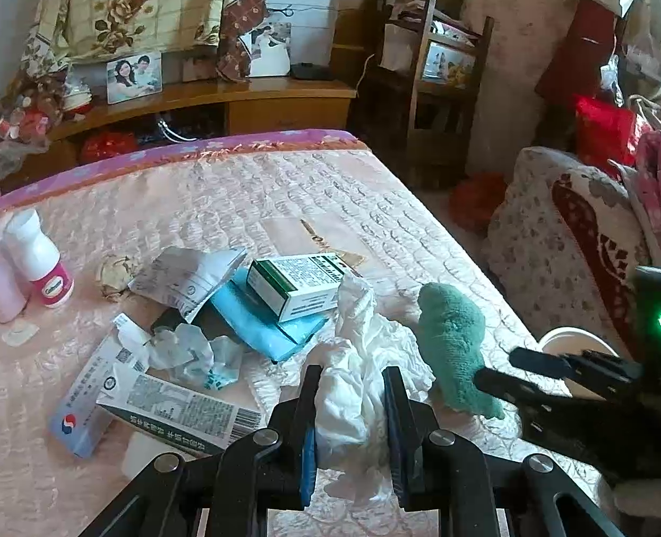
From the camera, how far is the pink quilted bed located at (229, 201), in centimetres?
43.6 cm

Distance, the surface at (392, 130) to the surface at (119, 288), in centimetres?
133.7 cm

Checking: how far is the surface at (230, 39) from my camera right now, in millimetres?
1011 mm

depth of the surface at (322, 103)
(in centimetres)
126.7 cm

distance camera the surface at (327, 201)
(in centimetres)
45.9 cm

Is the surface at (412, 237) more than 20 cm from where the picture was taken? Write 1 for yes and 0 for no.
1

